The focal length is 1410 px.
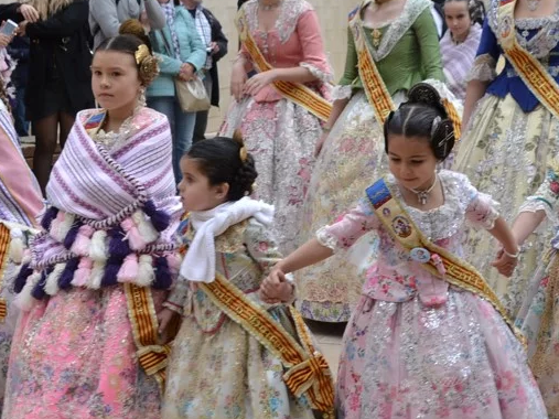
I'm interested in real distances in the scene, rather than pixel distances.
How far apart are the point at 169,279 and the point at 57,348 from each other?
434mm

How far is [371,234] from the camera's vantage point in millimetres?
4561

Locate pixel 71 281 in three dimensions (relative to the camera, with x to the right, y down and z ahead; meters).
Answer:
(-0.70, 0.24, 4.70)

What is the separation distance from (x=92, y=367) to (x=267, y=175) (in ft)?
9.15

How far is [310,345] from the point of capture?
14.8 ft

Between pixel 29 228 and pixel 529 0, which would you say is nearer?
pixel 29 228

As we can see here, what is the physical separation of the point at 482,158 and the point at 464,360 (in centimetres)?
214

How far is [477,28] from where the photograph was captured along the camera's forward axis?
34.7 feet

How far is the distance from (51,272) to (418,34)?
267cm

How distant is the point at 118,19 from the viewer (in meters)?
9.86

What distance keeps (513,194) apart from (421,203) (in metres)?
1.85

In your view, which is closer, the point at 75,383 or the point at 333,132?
the point at 75,383

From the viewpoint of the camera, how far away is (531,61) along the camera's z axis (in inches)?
241

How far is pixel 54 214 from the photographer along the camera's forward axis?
4885 mm

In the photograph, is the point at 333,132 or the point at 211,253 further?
the point at 333,132

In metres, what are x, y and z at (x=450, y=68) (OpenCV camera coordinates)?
(1.23, -1.02, 10.23)

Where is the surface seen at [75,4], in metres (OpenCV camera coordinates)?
(-1.44, -1.45, 9.89)

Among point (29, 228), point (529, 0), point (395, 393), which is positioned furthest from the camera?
point (529, 0)

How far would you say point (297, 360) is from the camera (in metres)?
4.46

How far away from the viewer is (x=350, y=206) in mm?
6774

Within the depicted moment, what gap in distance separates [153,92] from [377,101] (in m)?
3.67

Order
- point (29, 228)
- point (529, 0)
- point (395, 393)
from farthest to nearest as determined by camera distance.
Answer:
point (529, 0), point (29, 228), point (395, 393)

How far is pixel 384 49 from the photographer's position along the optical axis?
22.1ft
